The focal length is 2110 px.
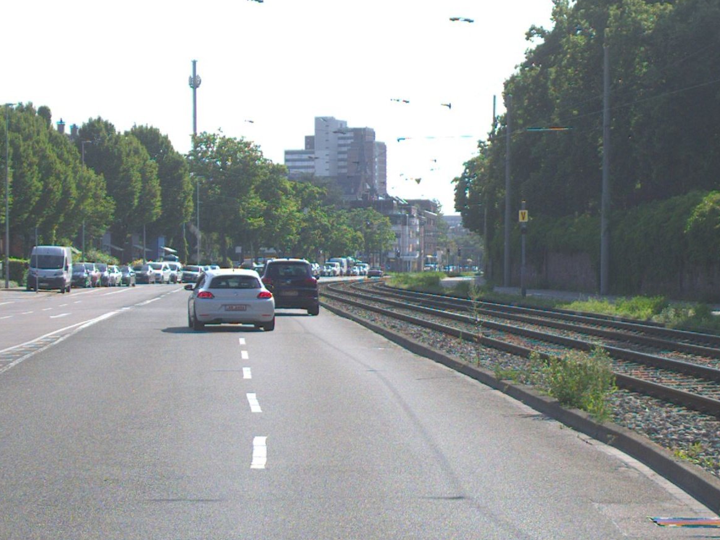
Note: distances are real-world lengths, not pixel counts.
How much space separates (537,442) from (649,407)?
3494mm

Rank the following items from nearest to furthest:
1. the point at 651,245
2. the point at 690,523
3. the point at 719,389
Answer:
the point at 690,523 → the point at 719,389 → the point at 651,245

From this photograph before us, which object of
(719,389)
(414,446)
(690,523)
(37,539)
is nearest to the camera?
(37,539)

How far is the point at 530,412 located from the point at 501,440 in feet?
9.67

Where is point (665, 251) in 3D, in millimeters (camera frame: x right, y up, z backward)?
(11214, 668, -77775)

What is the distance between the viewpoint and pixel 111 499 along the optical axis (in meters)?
13.4

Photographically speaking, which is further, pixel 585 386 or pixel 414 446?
pixel 585 386

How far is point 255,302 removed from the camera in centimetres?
4592

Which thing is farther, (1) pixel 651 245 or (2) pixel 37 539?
(1) pixel 651 245

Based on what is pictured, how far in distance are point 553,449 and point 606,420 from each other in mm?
2189

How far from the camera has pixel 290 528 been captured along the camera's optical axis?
1210cm

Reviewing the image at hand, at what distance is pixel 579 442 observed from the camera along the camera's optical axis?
17952mm

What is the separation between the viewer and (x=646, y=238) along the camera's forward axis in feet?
263

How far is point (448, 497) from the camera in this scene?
1376 centimetres

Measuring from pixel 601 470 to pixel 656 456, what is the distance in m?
1.23

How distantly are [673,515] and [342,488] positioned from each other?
2.43m

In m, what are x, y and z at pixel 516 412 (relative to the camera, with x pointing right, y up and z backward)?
(1.55, -1.41, -21.00)

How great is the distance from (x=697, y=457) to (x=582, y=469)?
85 cm

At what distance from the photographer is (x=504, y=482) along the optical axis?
48.6ft

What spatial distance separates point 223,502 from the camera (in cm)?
1337

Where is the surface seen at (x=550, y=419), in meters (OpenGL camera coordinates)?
(1.83, -1.43, -20.31)

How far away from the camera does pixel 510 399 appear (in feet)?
76.0

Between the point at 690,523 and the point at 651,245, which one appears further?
the point at 651,245
